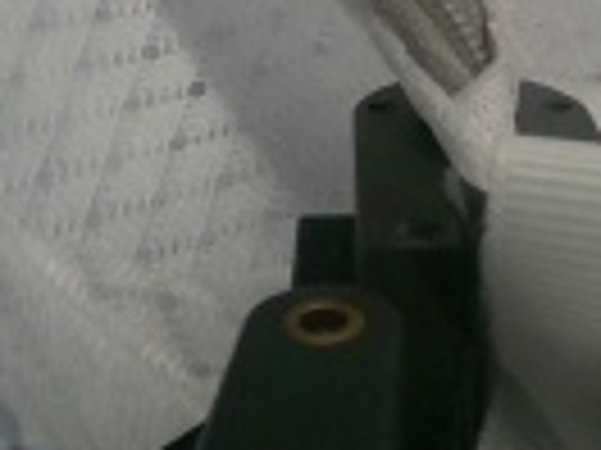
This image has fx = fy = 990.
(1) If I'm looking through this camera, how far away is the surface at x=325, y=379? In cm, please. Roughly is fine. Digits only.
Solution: 7
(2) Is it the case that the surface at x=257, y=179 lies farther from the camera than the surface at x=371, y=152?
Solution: yes
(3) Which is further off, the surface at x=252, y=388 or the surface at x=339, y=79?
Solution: surface at x=339, y=79
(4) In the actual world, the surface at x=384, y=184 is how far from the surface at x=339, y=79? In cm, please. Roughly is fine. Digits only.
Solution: 4
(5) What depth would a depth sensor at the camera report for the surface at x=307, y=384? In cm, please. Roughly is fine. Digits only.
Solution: 7
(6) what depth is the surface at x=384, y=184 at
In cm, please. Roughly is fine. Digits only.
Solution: 9
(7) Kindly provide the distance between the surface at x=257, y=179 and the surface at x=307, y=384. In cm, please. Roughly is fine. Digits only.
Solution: 6
